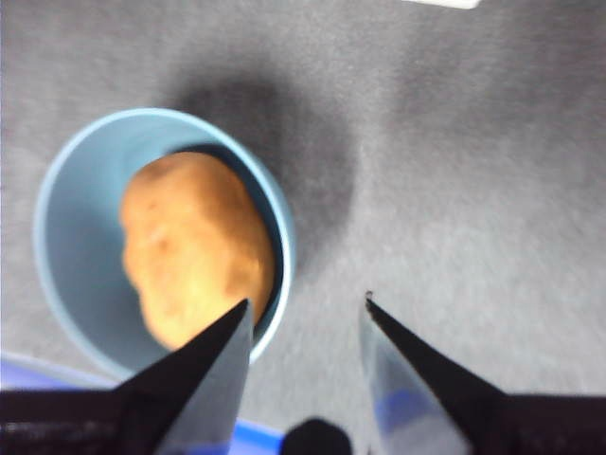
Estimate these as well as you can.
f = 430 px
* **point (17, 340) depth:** 28.7 cm.
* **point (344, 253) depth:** 22.2 cm.
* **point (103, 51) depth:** 23.8 cm.
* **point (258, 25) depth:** 21.5 cm.
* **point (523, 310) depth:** 20.4 cm.
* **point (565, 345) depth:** 20.2 cm.
